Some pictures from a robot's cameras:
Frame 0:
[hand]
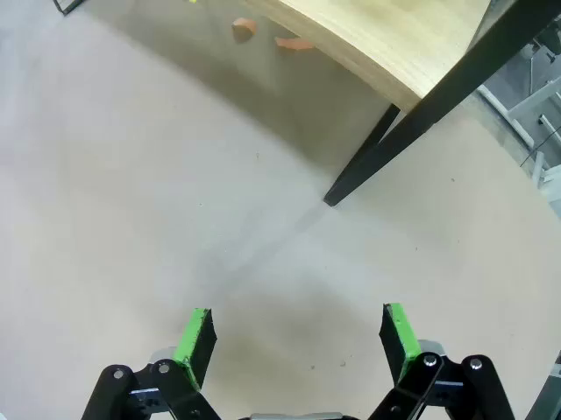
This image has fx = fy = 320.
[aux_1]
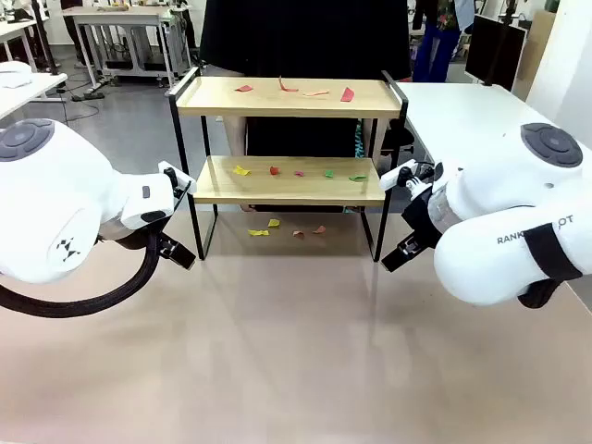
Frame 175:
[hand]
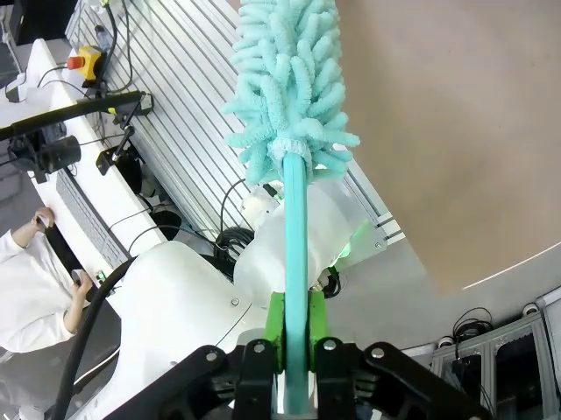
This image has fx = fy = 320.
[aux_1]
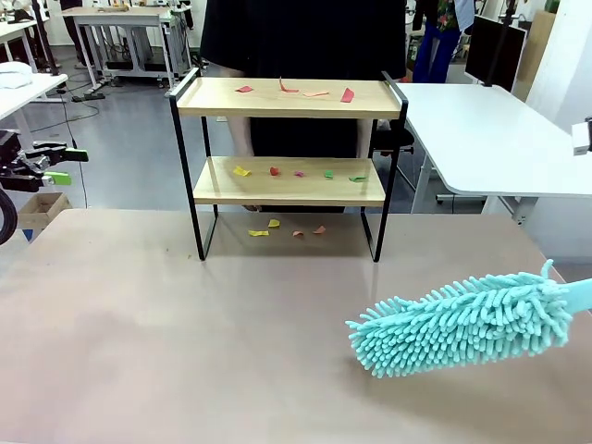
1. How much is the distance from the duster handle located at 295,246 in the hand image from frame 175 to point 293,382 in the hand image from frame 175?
57 mm
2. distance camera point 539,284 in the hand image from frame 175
1045 mm
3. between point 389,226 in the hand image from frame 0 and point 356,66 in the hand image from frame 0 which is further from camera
Point 389,226 in the hand image from frame 0
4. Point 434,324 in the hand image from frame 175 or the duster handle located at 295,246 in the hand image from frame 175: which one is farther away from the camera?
Point 434,324 in the hand image from frame 175
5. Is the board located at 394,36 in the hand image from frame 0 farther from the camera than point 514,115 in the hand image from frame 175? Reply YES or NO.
NO
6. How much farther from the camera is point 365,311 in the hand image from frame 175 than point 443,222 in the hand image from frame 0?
1261 mm
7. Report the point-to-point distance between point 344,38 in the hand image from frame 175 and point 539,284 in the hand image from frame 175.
1401 mm
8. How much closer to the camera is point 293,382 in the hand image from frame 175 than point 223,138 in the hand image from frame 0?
154 mm
